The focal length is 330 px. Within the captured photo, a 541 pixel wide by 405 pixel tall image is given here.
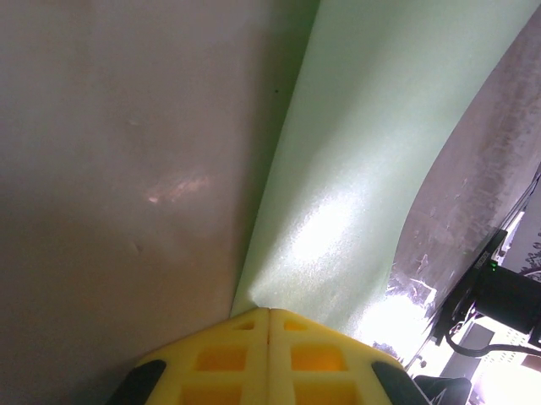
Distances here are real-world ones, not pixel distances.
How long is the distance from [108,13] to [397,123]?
0.090 meters

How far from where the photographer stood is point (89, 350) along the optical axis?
58 mm

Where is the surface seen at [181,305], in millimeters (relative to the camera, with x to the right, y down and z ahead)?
(-18, 21, 70)

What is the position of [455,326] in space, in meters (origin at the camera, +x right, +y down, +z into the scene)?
(0.208, 0.133, 0.360)

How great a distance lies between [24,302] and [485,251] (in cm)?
48.0

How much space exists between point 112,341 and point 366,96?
0.081 m

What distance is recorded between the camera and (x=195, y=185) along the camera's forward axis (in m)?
0.061

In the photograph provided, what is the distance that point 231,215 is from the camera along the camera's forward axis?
71mm

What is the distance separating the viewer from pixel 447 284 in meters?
0.304

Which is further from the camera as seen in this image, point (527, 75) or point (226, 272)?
point (527, 75)

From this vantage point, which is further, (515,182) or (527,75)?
(515,182)

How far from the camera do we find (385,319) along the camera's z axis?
0.192m

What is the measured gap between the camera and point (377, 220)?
0.126m

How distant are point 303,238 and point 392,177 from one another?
0.050 meters

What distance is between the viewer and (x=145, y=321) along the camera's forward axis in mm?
64

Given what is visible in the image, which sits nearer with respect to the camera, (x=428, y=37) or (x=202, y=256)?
(x=202, y=256)

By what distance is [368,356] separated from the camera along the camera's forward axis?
6.6cm

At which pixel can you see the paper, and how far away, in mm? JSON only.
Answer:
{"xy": [372, 126], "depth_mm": 96}
